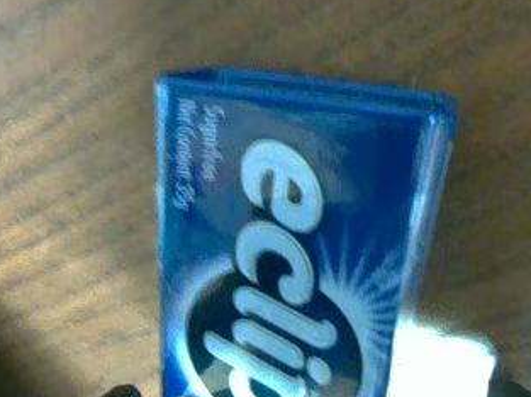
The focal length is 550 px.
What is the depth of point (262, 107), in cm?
6.7
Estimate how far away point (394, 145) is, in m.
0.065
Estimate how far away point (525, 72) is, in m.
0.078
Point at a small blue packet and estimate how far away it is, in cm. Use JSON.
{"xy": [302, 158], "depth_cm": 6.7}
